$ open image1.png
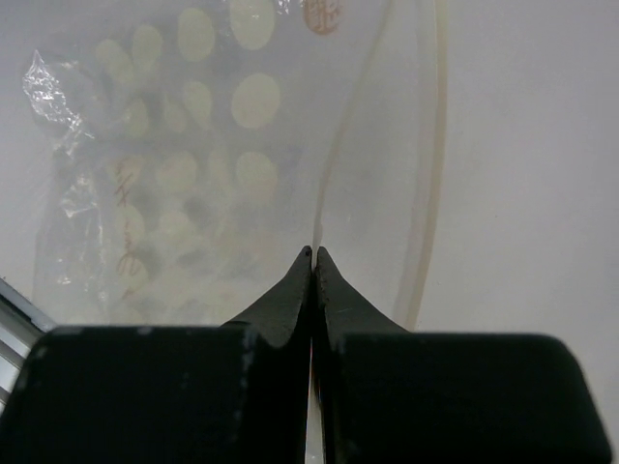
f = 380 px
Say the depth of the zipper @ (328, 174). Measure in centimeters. 31.7cm
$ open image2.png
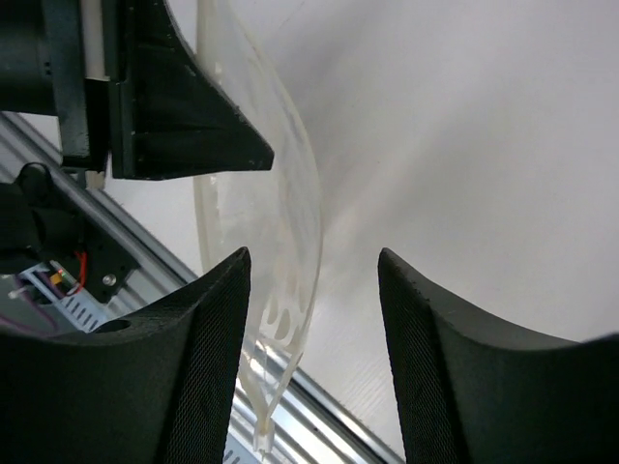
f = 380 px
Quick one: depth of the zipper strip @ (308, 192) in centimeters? 43.3cm
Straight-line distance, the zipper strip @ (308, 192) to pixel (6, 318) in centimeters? 43.6cm
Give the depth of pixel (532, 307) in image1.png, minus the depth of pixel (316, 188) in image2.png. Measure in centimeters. -7.7cm
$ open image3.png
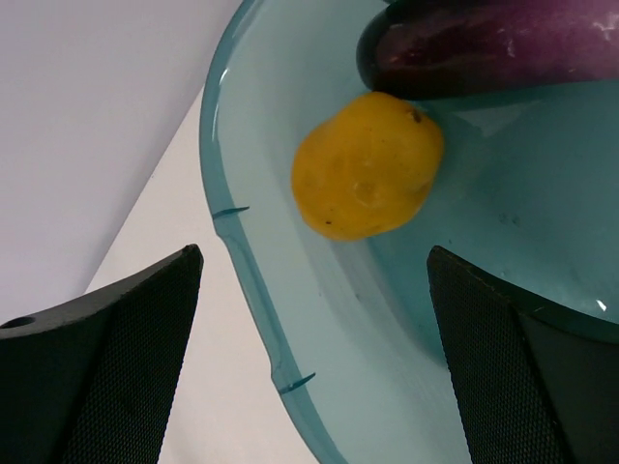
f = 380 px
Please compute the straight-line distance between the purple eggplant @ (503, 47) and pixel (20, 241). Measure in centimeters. 49.7cm
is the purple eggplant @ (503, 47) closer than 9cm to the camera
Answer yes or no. No
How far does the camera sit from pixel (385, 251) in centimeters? 23.9cm
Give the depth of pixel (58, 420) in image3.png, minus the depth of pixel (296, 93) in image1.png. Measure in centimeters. -24.1cm
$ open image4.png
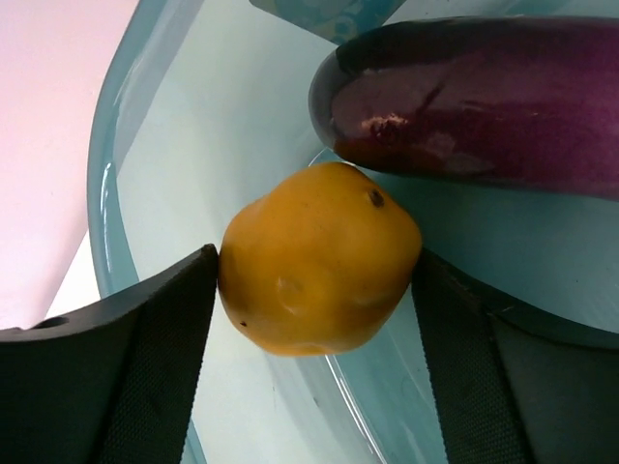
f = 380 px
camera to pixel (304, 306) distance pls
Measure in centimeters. 11.3cm
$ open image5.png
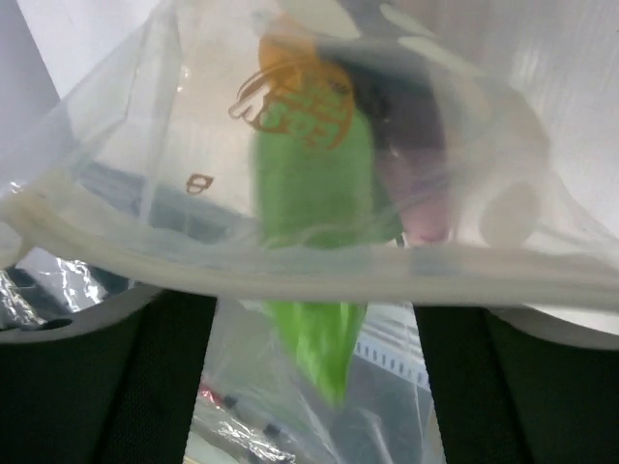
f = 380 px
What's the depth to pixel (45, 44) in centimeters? 55.5cm
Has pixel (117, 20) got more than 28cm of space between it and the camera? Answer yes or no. Yes
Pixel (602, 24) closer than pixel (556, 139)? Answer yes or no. Yes
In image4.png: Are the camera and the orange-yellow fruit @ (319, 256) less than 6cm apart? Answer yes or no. No
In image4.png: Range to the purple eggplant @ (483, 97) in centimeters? 9.2cm
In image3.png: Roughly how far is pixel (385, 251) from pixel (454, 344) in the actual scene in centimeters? 12.8cm
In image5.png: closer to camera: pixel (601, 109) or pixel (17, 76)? Pixel (601, 109)
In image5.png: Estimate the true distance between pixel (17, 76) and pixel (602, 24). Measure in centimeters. 72.8cm
